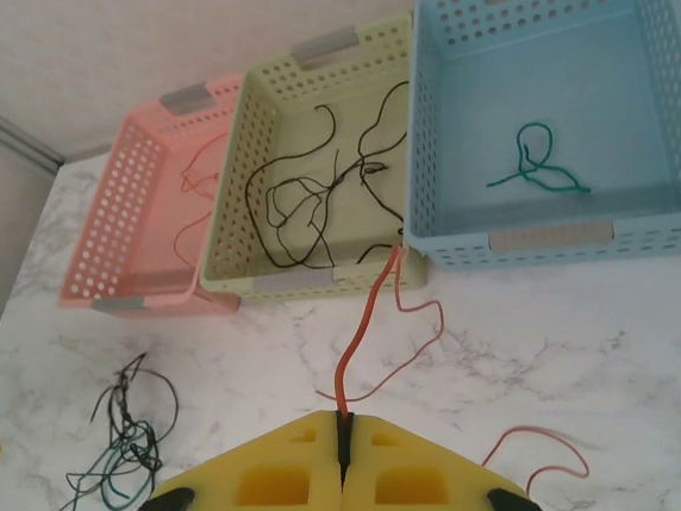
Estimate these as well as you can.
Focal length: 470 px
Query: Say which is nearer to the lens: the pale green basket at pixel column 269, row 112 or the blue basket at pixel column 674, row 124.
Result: The blue basket.
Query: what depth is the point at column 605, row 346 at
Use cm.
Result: 35.3 cm.
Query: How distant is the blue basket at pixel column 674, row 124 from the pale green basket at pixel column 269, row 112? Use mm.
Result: 425 mm.
